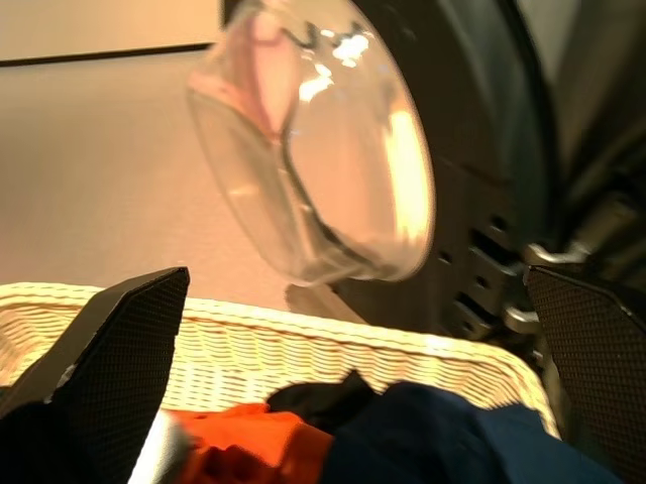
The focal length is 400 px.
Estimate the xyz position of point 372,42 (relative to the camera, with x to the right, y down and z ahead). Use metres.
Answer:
(0.030, -0.117, 0.232)

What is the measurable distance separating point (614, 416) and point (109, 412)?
9.5 cm

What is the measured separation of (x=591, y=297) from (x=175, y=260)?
841mm

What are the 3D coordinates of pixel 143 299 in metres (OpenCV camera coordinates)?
(-0.038, 0.013, 0.085)

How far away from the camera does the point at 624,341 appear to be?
7.2cm

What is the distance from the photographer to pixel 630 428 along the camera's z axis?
0.073 m

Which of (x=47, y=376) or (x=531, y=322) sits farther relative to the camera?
(x=531, y=322)

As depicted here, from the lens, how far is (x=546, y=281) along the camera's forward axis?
0.310 ft

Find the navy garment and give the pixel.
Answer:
(445,434)

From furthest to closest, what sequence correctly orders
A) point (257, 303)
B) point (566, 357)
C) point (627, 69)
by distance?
1. point (257, 303)
2. point (627, 69)
3. point (566, 357)

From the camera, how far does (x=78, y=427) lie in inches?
2.45

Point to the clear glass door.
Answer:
(324, 151)

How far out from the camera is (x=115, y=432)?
7.2cm

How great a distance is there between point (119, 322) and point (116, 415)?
17mm

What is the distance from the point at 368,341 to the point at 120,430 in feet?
0.710

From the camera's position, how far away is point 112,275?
0.824m

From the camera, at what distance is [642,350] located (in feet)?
0.226

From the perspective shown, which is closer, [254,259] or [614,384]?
[614,384]

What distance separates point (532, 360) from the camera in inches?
10.99
